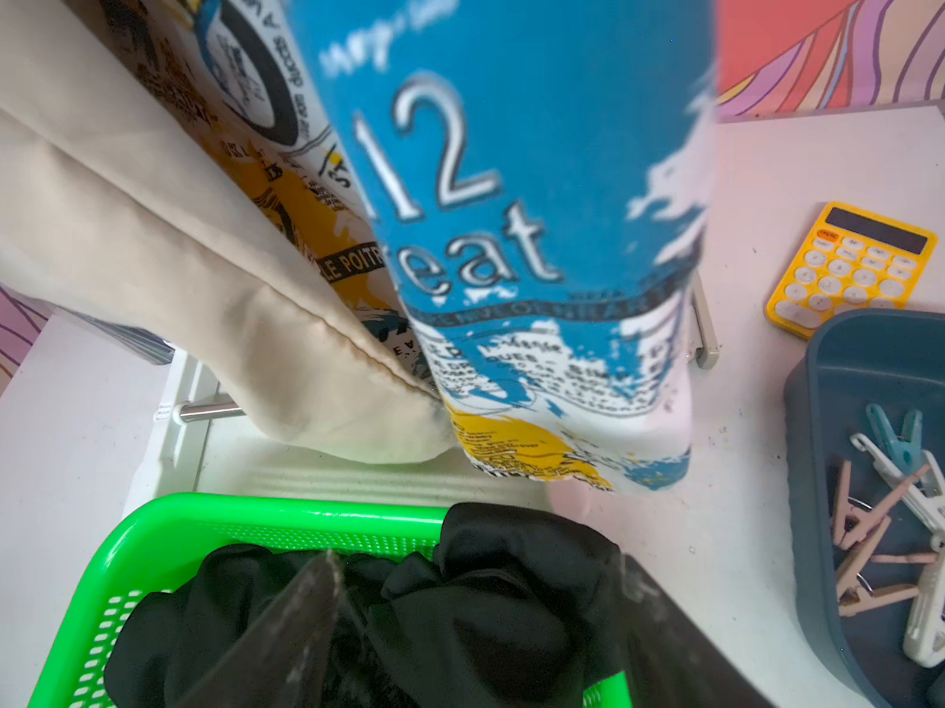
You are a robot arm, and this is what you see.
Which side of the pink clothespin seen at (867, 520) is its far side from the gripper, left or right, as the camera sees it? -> right
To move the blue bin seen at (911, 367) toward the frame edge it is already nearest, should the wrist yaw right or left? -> left
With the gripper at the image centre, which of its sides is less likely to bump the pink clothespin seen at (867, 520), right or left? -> left
